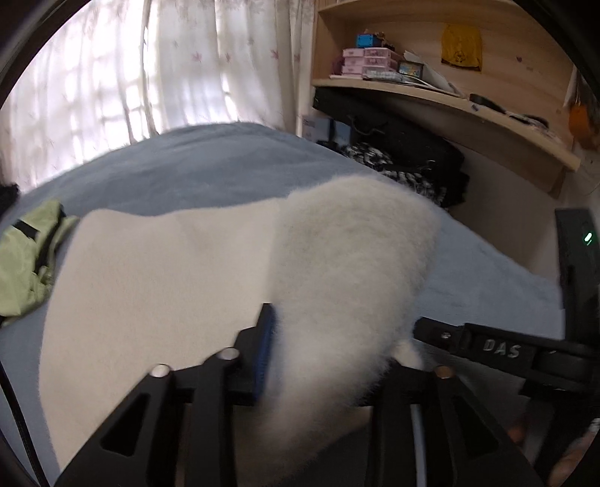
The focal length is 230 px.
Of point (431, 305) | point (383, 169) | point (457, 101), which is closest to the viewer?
point (431, 305)

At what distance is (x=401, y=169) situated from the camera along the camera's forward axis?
0.736 metres

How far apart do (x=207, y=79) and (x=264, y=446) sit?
1390mm

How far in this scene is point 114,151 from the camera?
0.649m

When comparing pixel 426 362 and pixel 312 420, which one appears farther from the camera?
pixel 426 362

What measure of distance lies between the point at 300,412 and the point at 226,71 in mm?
1383

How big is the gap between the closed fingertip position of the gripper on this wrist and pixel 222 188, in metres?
0.325

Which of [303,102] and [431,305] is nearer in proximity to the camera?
[431,305]

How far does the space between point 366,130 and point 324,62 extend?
48.5 centimetres

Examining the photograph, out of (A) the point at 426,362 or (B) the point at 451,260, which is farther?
(B) the point at 451,260

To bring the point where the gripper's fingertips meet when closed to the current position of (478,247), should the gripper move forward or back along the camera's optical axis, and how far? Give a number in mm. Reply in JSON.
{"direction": "forward", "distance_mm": 148}

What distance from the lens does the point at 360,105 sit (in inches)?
30.92

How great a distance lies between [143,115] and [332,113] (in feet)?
3.144

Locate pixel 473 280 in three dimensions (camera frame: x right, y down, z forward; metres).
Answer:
(0.215, 0.032, 0.224)

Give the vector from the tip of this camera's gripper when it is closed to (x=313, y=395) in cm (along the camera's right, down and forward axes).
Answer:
(0.6, 1.8, -5.5)

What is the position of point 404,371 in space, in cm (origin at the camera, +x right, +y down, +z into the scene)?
(4.1, 4.5, 7.4)

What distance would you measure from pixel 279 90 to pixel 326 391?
53.79 inches

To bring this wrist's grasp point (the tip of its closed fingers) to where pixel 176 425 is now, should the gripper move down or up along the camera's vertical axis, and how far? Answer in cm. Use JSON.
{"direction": "down", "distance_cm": 2.3}

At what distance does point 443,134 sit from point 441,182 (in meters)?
0.240

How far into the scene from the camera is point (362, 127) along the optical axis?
829 mm

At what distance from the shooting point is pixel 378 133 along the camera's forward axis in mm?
797

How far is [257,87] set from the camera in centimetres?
97.9

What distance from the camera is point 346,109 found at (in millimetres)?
838

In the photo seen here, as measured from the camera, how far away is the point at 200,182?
40.3 cm

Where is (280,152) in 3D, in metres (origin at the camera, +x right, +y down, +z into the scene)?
(-0.046, -0.255, 0.542)

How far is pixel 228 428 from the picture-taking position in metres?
0.049

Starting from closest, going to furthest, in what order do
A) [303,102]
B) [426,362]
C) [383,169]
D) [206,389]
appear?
[206,389], [426,362], [383,169], [303,102]
